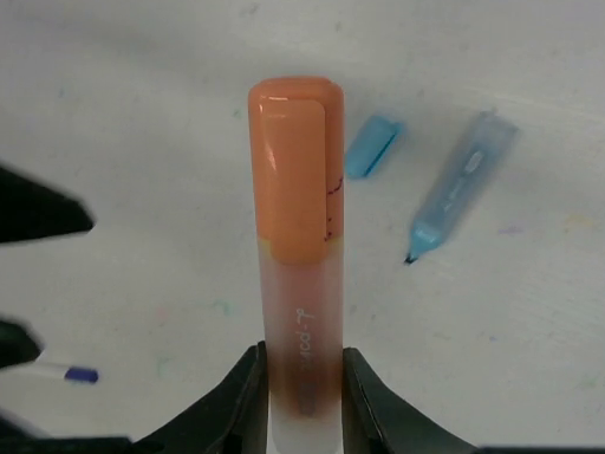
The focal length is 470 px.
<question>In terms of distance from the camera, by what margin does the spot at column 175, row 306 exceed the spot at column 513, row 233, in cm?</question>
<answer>10.4 centimetres</answer>
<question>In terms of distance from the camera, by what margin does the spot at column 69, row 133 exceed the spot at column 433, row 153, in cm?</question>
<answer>9.8 centimetres</answer>
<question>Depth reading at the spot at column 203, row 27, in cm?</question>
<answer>32.7 centimetres</answer>
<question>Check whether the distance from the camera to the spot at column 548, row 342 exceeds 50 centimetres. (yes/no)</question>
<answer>no</answer>
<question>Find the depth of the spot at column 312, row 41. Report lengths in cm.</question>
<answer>30.2 centimetres</answer>
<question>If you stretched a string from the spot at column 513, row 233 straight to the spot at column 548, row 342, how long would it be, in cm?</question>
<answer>7.4 centimetres</answer>
